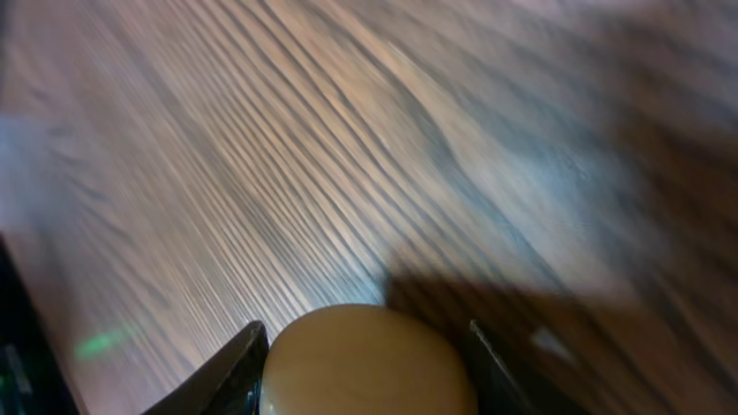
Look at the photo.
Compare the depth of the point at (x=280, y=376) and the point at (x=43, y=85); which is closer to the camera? The point at (x=280, y=376)
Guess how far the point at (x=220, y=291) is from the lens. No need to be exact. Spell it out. Sixteen centimetres
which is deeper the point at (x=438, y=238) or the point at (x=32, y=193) The point at (x=32, y=193)
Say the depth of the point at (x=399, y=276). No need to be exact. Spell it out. Eleven centimetres
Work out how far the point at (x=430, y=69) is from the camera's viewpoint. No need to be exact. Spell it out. Nine centimetres
